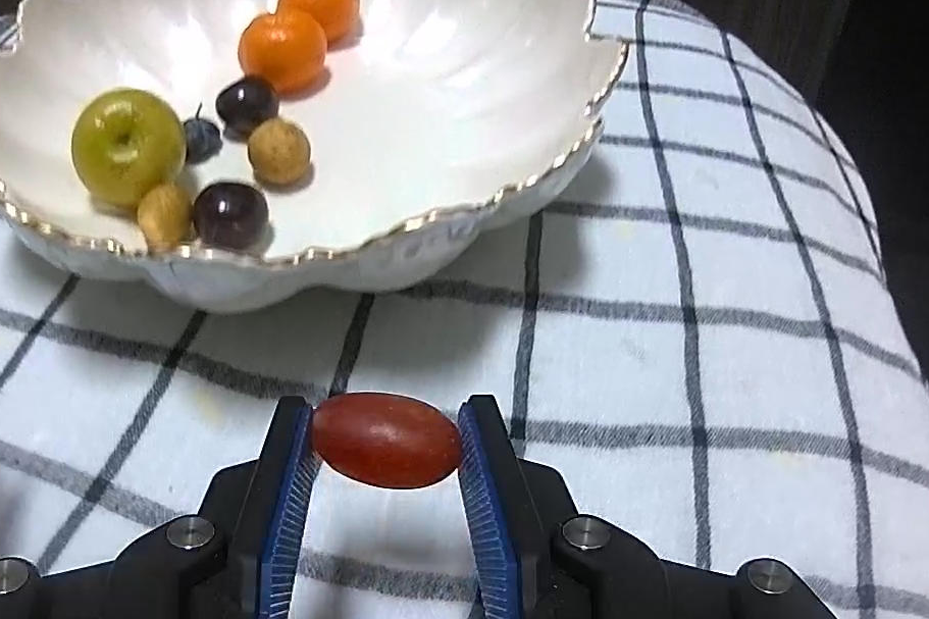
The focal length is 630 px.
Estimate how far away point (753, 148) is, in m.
0.28
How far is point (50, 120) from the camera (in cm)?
25.8
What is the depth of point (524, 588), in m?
0.06
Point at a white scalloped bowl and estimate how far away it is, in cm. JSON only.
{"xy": [453, 114], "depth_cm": 29.0}
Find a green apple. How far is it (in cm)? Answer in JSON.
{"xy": [130, 138], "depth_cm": 22.0}
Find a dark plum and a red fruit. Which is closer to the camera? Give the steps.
Dark plum: at (231, 211), depth ≈ 21.8 cm
Red fruit: at (390, 442), depth ≈ 10.8 cm
Depths: 10.8 < 21.8
Closer: red fruit
